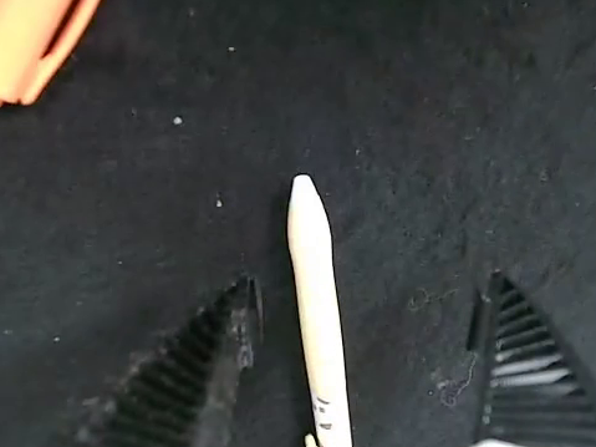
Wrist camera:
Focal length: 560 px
> how far is the surface at (367, 145) from the surface at (442, 234) in real life
[centimetres] Just the number.
4.5
> Checking: how far is the surface at (584, 270) from my camera right now (centimetres)? Just the number.
22.4
> Estimate depth: the surface at (442, 234). [centimetres] Just the number.
18.3
> Straight-line distance, the surface at (366, 182) to the surface at (483, 98) (centimetres)? Just the number.
4.7
